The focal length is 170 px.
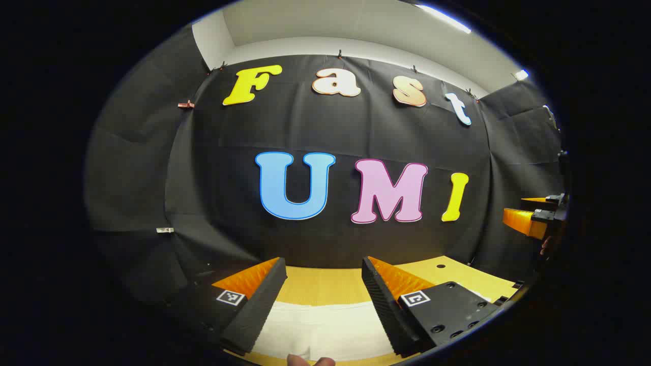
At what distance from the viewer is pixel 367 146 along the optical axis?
66.5cm

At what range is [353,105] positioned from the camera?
65.0cm

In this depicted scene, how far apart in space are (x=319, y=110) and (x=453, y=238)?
3.603ft

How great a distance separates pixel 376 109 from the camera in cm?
65.4

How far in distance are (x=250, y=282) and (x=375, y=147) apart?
2.273ft

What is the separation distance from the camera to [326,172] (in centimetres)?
66.7

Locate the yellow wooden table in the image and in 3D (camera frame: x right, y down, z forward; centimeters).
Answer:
(315, 284), at (-4.6, 51.9, 62.2)

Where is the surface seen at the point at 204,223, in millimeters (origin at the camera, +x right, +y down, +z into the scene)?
(-659, 237, 693)

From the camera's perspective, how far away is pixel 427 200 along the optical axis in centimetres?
68.2

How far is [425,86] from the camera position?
0.653 meters

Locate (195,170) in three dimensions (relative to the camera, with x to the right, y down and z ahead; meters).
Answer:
(-0.684, -0.094, 0.655)

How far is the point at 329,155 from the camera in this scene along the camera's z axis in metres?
0.664

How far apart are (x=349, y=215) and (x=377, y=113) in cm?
54.7

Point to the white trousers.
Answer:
(325, 328)

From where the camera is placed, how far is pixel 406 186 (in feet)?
2.182

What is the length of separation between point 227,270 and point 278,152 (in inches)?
28.30
